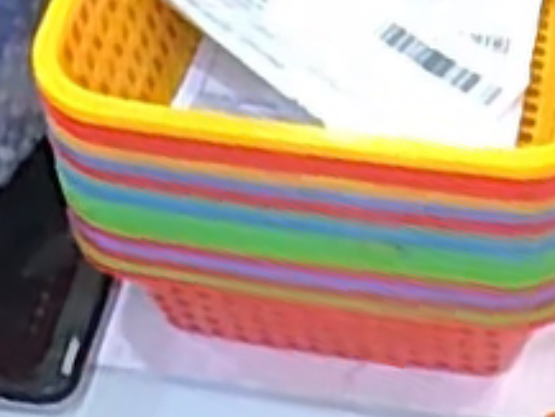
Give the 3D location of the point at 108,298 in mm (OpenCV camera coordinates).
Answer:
(-79, 42, 701)

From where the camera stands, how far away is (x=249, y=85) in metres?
0.649

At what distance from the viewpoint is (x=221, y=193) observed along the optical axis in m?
0.593

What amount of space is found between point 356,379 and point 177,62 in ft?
0.538

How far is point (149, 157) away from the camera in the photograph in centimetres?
58.6

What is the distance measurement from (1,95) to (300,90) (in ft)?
0.577

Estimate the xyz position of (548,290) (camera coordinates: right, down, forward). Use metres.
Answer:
(0.108, 0.033, 0.584)

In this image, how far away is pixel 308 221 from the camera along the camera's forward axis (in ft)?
1.934

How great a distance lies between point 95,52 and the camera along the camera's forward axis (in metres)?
0.606

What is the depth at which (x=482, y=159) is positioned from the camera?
55.9cm

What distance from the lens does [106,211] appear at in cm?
60.9

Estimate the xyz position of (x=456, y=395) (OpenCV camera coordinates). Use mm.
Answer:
(80, 83, 659)

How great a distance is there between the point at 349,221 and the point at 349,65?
3.60 inches

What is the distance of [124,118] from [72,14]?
0.051 metres

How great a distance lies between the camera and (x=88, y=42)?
0.602 meters

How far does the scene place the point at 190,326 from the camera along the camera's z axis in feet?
2.188

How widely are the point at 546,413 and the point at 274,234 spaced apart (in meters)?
0.151
